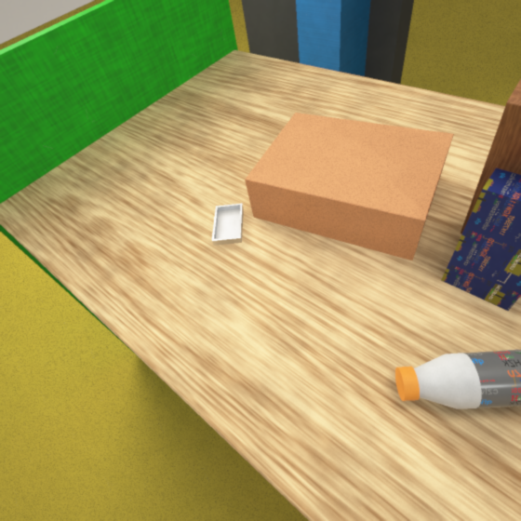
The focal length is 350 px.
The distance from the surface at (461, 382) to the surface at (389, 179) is 0.239m.
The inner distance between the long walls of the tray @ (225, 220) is 0.036m.
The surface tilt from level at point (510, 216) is 90°.
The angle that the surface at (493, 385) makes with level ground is 31°.
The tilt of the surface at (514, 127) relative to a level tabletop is 71°.
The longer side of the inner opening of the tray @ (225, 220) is 0.065m.
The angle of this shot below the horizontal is 52°.
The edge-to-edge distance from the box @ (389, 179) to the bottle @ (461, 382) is 0.132m.
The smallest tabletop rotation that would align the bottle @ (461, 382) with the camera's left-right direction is 0°.
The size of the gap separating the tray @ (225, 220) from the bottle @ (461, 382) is 0.258m.
